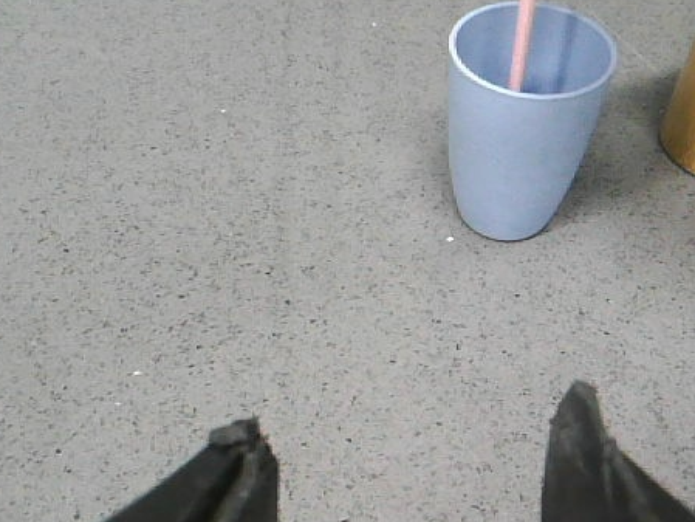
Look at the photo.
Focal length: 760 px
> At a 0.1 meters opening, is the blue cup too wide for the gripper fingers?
nope
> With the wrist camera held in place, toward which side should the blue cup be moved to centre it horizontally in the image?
left
